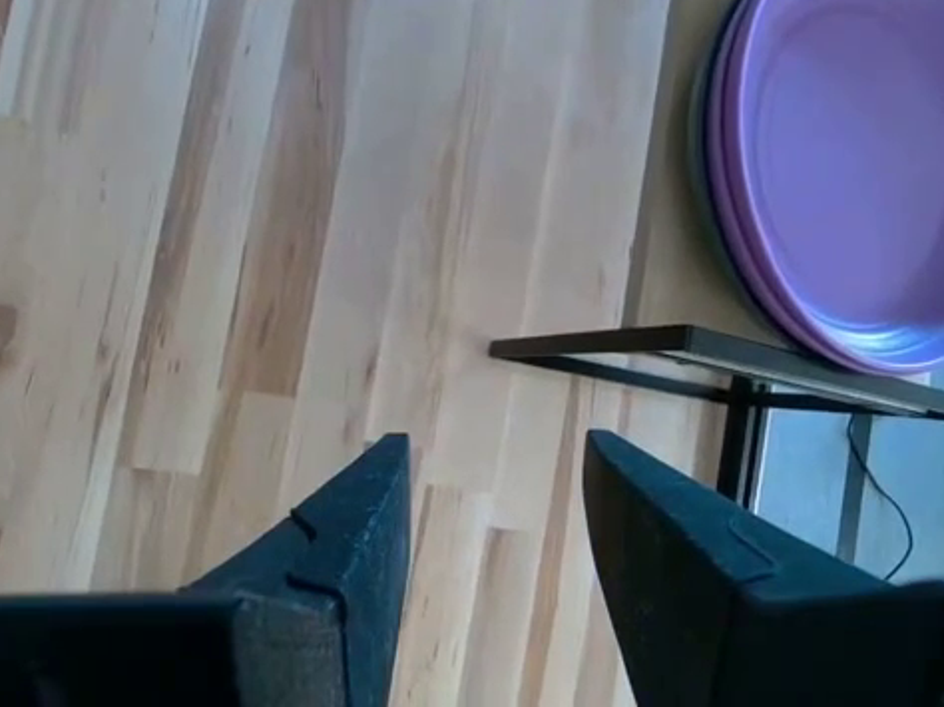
Question: Along the gripper's forward direction, how far do the fingertips have left to the purple plate located at [883, 108]? Tell me briefly.
Answer: 227 mm or so.

Question: The purple plate located at [883, 108], relative to the gripper: left side or right side? Tell me briefly.
Answer: Right, no doubt.

Question: Based on the wrist camera, what up or down move of the end effector aligns it with the purple plate located at [883, 108]? Tell me briefly.
Answer: Approximately 56 mm up.

